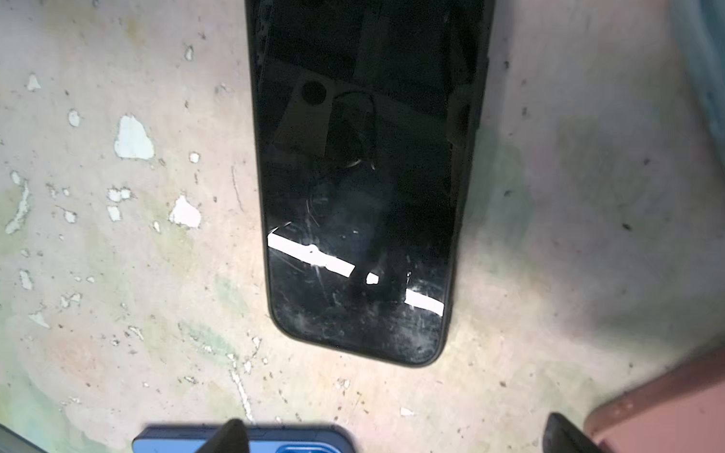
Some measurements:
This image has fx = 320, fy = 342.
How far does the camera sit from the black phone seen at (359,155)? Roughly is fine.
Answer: ~11 cm.
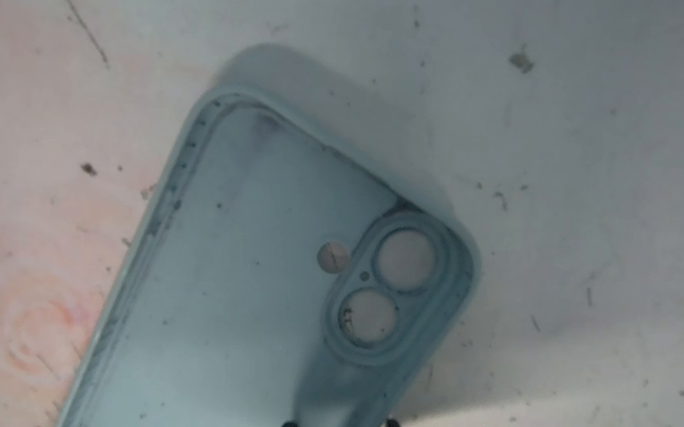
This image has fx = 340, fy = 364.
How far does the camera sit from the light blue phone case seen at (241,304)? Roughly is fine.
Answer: ~9 cm.
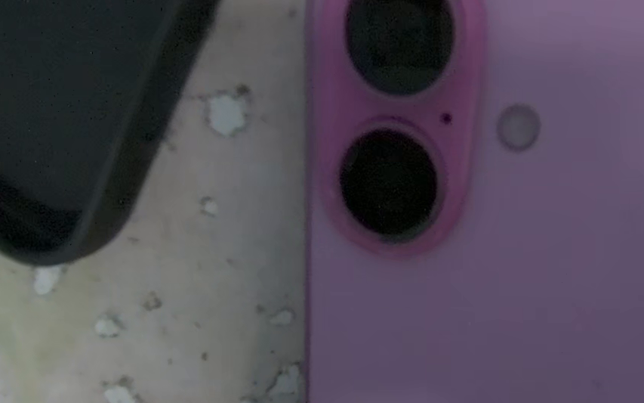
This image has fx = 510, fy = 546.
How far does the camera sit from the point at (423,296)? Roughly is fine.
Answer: ~8 cm.
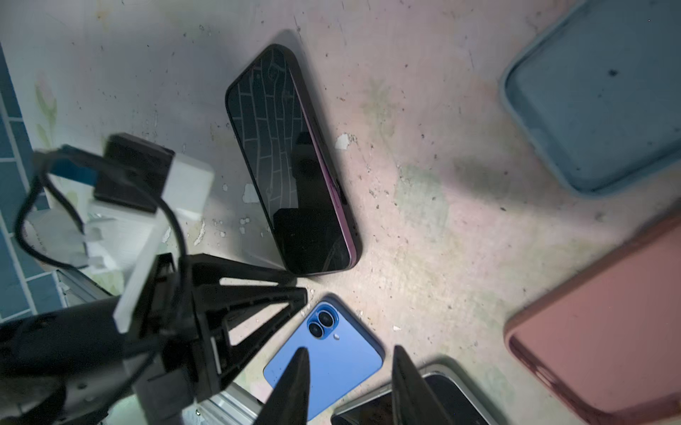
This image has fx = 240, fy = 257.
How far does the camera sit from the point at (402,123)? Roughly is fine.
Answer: ~15 cm.
